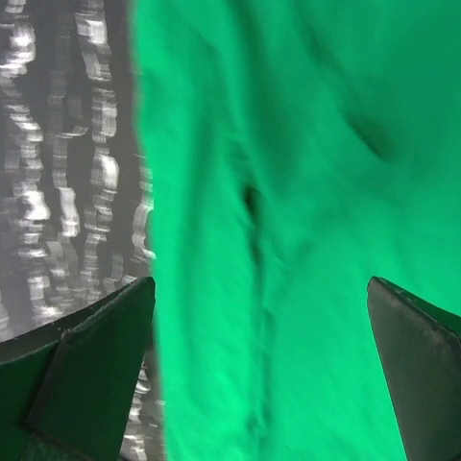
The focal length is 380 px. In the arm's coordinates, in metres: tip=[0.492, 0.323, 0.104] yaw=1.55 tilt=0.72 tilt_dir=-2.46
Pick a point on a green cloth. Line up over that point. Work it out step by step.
Green cloth: at (333, 143)
Where the gripper would land: (333, 223)
Error right in the picture ≈ -0.002 m
Error up in the picture ≈ 0.046 m
Picture right, in the arm's axes = (cos(yaw), sin(yaw)) = (cos(1.55), sin(1.55)) = (0.021, 1.000)
Picture up, in the arm's axes = (-sin(yaw), cos(yaw)) = (-1.000, 0.021)
Move = error right * picture right + error up * picture up = -0.002 * (0.021, 1.000) + 0.046 * (-1.000, 0.021) = (-0.046, -0.001) m
New position = tip + move = (0.492, 0.323) + (-0.046, -0.001) = (0.446, 0.322) m
Distance to move = sqrt((-0.046)^2 + (-0.001)^2) = 0.046 m
Lined up before the move (within 0.02 m)? 0.046 >= 0.02, so no
